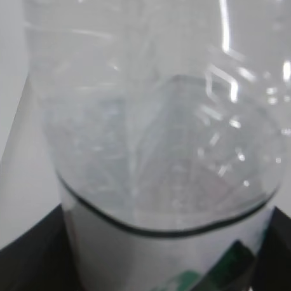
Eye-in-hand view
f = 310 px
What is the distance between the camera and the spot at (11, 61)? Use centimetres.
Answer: I'd estimate 46.4 cm.
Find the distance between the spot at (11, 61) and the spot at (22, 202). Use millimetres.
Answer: ~211 mm
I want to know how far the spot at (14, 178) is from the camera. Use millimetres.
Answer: Maybe 393 mm.
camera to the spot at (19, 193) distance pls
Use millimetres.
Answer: 387 mm, roughly.
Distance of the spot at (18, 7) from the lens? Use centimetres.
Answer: 46.3 cm, roughly.
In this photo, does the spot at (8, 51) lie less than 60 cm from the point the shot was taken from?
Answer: Yes
